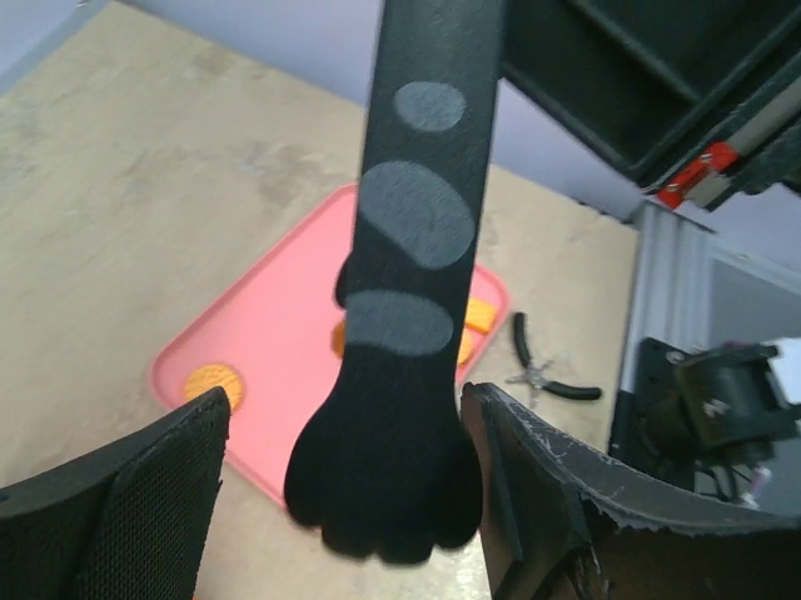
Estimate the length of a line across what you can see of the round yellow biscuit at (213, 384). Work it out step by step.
Real size ≈ 4.7 cm
Opposite edges: (188, 378), (243, 391)
Size in the image = √((243 - 188)² + (391 - 378)²) = 57 px
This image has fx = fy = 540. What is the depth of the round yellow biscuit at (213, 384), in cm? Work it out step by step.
Depth = focal length × real size / size in the image = 540 × 4.7 / 57 = 44.5 cm
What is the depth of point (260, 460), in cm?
43.9
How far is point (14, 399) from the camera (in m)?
0.423
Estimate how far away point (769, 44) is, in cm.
11.8
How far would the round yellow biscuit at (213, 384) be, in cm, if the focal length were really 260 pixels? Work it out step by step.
Depth = focal length × real size / size in the image = 260 × 4.7 / 57 = 21.4 cm
